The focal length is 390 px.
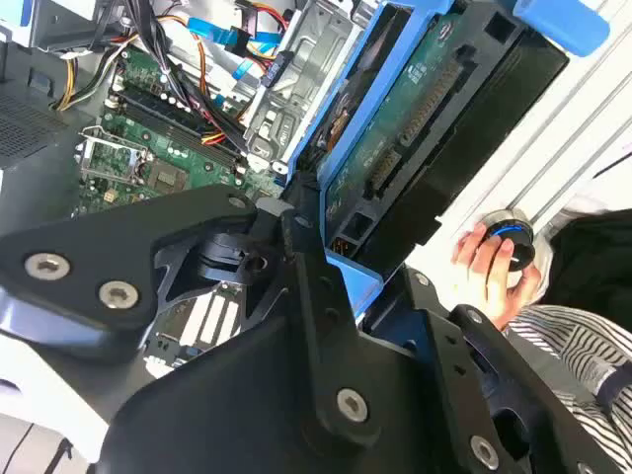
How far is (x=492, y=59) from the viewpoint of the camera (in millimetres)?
94

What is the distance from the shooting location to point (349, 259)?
0.126 m

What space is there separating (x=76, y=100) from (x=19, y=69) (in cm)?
7.2

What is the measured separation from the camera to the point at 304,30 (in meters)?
0.261

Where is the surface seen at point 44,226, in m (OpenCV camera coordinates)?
(-0.047, -0.002, 0.068)

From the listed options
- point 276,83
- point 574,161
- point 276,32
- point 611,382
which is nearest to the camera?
point 276,83

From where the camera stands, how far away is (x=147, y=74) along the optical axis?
1.323ft

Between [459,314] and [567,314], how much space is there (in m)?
0.812

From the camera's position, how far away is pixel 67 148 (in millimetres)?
403

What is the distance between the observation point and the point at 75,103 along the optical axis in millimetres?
414

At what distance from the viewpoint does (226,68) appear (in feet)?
1.349

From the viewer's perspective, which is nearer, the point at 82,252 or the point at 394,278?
the point at 82,252

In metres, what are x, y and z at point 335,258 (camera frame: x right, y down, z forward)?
(0.007, 0.007, 0.122)

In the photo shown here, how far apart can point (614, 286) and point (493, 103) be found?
2.701ft

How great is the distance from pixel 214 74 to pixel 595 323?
760 mm

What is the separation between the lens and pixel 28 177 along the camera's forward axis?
35.2 cm

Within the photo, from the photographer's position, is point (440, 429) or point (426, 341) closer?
point (440, 429)

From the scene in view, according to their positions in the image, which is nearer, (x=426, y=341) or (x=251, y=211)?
(x=426, y=341)

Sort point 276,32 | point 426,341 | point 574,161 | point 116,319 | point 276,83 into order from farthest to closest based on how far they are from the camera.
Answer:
1. point 574,161
2. point 276,32
3. point 276,83
4. point 426,341
5. point 116,319

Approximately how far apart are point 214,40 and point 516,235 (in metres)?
0.404

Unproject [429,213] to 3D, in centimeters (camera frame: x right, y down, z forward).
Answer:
(3.4, -0.6, 11.6)

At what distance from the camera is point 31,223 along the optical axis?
0.405 metres
